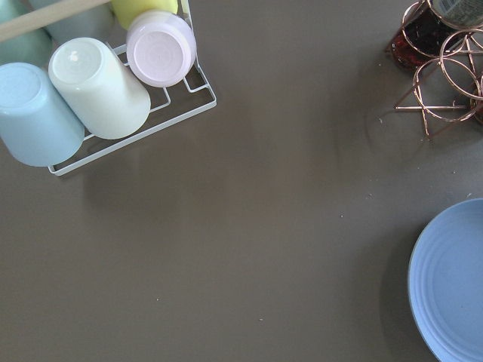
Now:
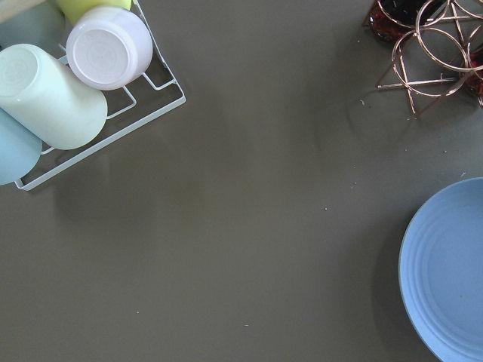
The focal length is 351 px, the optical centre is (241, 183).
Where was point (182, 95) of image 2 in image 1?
[214, 99]
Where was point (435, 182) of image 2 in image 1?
[443, 199]
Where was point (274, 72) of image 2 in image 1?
[300, 85]
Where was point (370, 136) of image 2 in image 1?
[386, 152]
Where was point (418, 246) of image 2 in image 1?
[426, 258]
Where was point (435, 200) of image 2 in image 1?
[443, 216]
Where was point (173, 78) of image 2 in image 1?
[206, 83]
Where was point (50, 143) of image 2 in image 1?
[92, 131]
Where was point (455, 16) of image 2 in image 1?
[469, 50]
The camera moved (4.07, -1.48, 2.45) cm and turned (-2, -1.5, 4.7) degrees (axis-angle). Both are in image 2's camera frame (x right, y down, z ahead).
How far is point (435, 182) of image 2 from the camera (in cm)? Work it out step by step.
Match in image 1: (443, 199)
Lens distortion: small
With the camera's turn undone = (443, 199) rotated by (2, 1.5, -4.7) degrees = (456, 170)
Parallax in x = 456 - 435 = 21 px
Pixels from centre = 456 - 241 = 215 px
Depth = (focal length × move right - pixels from centre × move ahead) / parallax = (351 × 4.07 - 215 × 2.45) / 21 = (1428.57 - 526.75) / 21 = 901.82 / 21 = 42.9 cm
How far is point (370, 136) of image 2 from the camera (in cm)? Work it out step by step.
Match in image 1: (386, 152)
Lens distortion: small
With the camera's turn undone = (386, 152) rotated by (2, 1.5, -4.7) degrees = (394, 127)
Parallax in x = 394 - 370 = 24 px
Pixels from centre = 394 - 241 = 153 px
Depth = (focal length × move right - pixels from centre × move ahead) / parallax = (351 × 4.07 - 153 × 2.45) / 24 = (1428.57 - 374.85) / 24 = 1053.72 / 24 = 43.9 cm
